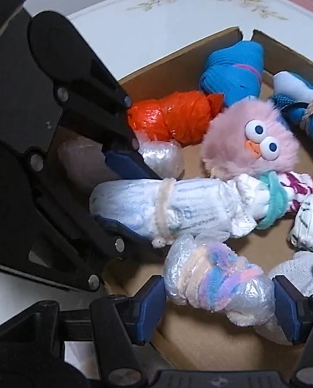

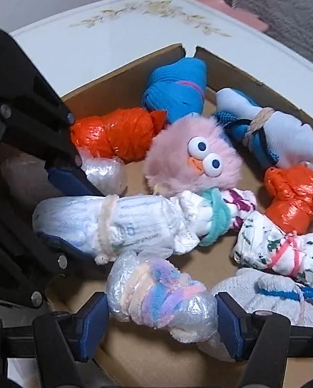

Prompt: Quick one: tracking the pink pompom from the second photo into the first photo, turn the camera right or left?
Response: right

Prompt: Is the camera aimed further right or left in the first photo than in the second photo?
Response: left

